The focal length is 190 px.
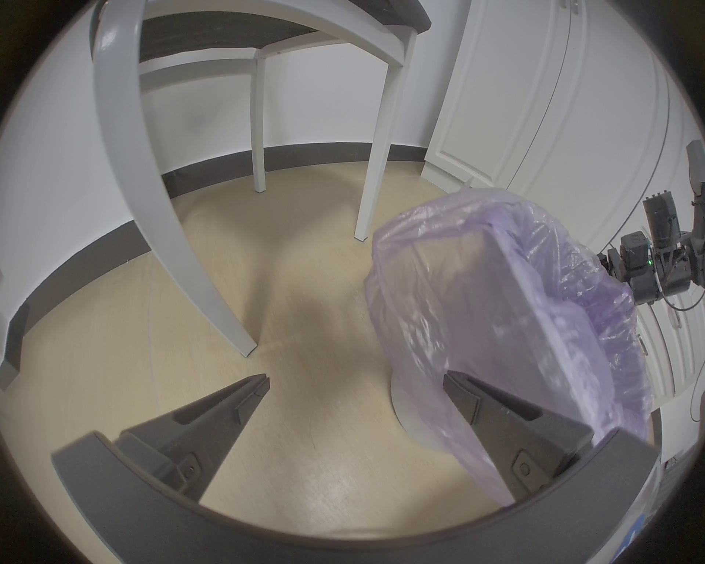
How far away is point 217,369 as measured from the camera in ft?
0.734

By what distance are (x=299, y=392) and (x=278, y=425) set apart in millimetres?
52

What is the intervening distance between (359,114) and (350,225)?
1.958ft

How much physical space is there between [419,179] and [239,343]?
0.942m

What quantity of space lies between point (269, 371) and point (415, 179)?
93.0cm

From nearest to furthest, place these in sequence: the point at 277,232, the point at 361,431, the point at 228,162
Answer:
the point at 361,431 → the point at 277,232 → the point at 228,162

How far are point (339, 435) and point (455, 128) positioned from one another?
1.005 meters

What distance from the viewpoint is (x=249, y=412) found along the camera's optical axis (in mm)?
72

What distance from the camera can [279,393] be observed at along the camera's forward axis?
223 millimetres

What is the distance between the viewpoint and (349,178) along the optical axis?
67.5cm

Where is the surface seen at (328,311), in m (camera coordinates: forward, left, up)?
(0.315, 0.038, -0.047)

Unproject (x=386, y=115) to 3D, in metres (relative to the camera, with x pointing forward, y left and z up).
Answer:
(0.238, -0.057, 0.266)

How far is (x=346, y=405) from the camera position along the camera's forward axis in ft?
0.748

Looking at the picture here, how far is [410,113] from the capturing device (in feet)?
2.435

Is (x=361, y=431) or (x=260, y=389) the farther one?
(x=361, y=431)

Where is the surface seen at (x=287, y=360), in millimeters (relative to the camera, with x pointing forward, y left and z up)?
(254, 91, -110)

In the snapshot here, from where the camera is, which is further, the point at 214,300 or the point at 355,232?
the point at 355,232

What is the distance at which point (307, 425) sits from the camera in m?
0.204

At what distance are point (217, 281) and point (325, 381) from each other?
0.267 meters

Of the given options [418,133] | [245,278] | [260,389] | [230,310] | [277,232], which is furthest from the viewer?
[418,133]

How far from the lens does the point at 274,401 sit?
0.707 ft

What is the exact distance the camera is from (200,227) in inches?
15.62

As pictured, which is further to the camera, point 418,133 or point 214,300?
point 418,133
